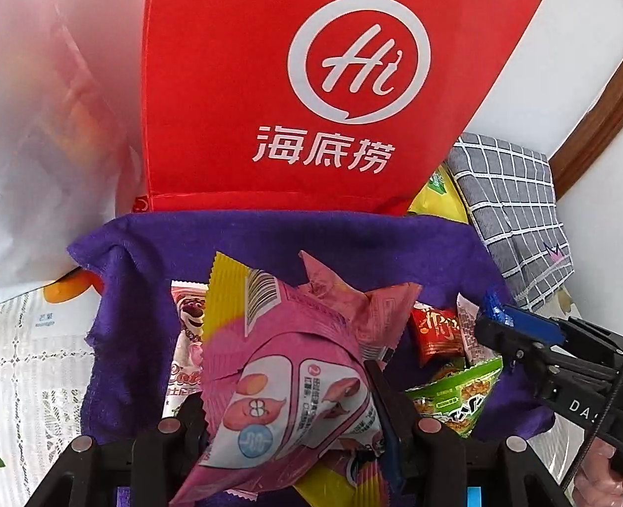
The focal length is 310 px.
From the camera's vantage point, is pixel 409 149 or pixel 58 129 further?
pixel 409 149

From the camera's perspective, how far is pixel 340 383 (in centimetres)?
6.7

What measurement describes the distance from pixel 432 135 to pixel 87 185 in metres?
0.232

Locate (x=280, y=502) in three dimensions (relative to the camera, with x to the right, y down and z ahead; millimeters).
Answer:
(-15, 129, 121)

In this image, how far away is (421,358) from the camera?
0.663ft

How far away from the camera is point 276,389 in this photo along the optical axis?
6.2cm

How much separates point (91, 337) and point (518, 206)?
485 millimetres

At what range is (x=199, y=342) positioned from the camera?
0.147 metres

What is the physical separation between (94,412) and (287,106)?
17.9 cm

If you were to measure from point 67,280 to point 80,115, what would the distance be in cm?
11.5

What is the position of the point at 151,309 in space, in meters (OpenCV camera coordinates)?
(-0.098, 0.033, 0.167)

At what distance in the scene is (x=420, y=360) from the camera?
203 millimetres

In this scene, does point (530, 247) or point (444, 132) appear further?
point (530, 247)

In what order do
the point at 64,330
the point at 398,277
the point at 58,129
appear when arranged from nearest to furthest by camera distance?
the point at 58,129
the point at 64,330
the point at 398,277

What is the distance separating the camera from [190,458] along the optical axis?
60mm

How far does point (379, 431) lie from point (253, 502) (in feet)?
0.333

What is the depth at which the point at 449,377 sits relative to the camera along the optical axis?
148mm

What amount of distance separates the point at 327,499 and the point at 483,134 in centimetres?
44.7

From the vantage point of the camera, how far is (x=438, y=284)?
27.0 cm

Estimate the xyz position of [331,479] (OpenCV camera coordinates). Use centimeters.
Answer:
(0.7, 6.8, 7.5)

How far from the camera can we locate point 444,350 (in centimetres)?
20.0

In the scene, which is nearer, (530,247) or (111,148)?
(111,148)

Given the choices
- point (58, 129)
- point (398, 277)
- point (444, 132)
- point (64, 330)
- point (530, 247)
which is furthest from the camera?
point (530, 247)
